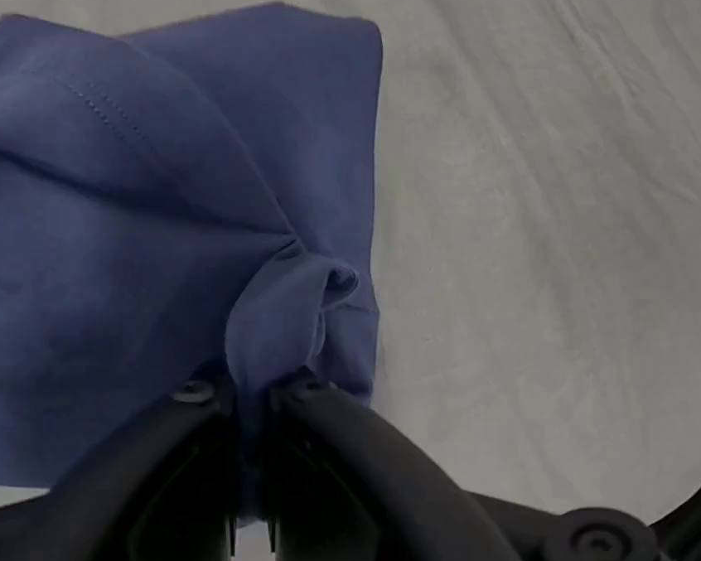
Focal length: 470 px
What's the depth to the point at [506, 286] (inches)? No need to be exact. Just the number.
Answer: 7
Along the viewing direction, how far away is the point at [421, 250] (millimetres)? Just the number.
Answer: 173
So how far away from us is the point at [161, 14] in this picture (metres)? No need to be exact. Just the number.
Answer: 0.17
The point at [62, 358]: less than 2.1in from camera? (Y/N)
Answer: N
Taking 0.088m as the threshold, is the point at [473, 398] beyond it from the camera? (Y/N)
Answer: Y
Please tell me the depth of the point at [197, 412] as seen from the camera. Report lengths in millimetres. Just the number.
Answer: 83
